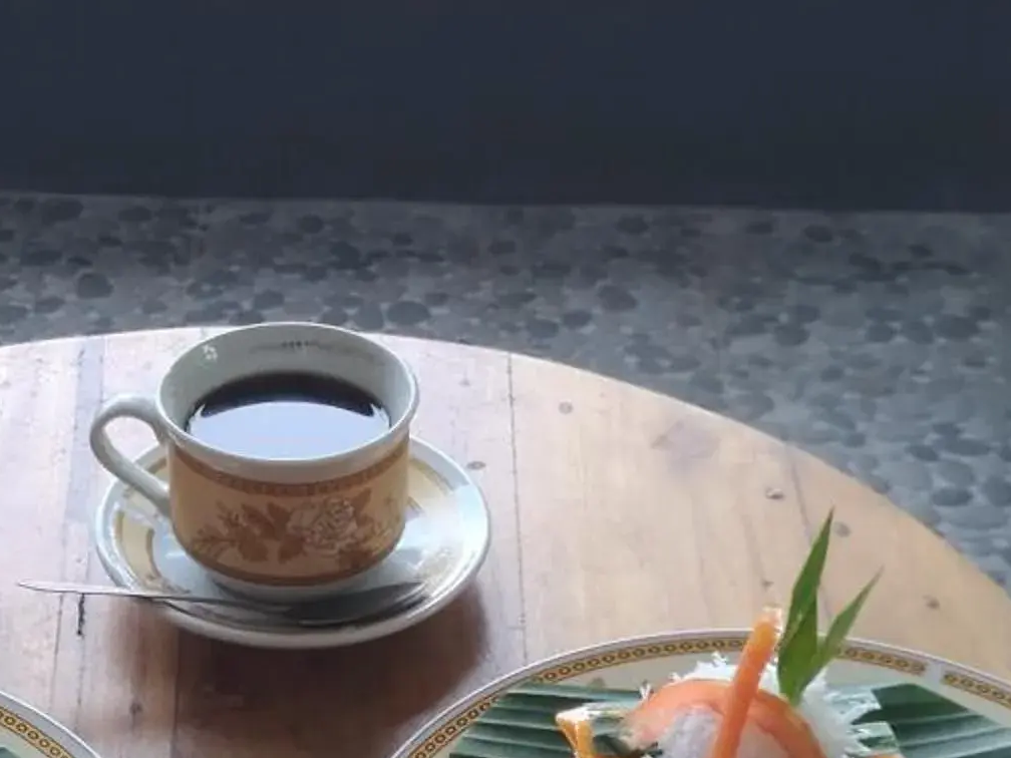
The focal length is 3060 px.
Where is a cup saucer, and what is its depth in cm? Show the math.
Position in the image: (326, 607)
Endpoints: (112, 583), (485, 552)
Apparent size = sqrt((485 - 112)^2 + (583 - 552)^2) = 374 px
Real size ≈ 11.9 cm
Distance = focal length * real size / apparent size = 3060 * 11.9 / 374 = 97.4 cm
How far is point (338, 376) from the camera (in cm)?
100.2
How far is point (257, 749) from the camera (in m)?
0.920
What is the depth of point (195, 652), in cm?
95.8
